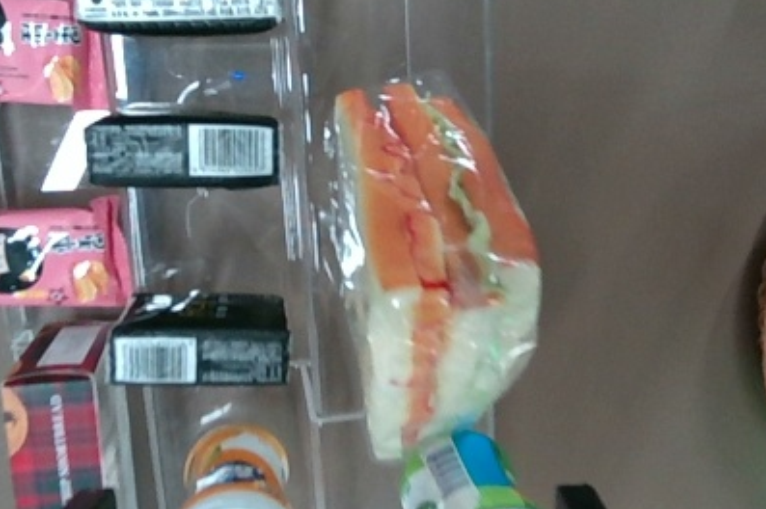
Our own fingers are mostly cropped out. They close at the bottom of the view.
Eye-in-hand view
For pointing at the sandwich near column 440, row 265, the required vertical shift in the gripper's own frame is up.
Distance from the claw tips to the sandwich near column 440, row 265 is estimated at 2.8 inches.
